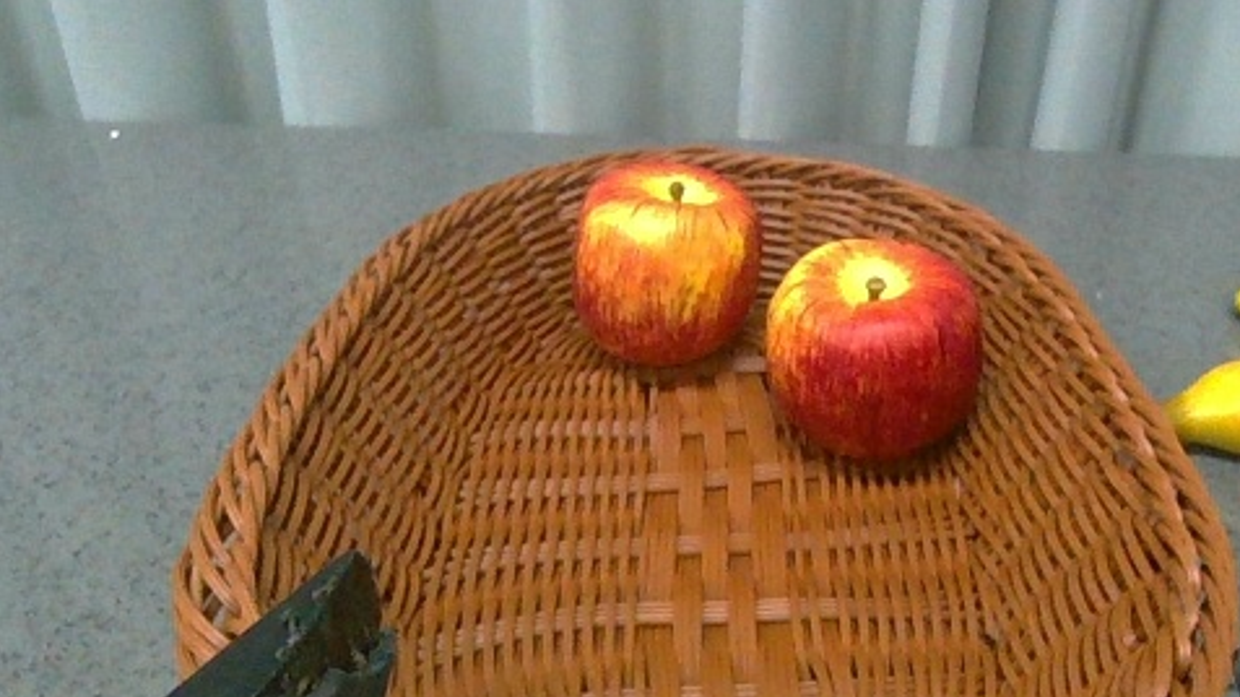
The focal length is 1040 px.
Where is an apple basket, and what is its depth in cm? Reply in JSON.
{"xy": [739, 687], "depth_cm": 26.3}
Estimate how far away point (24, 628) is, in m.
0.29
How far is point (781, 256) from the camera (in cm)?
43.5
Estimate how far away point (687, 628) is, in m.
0.28
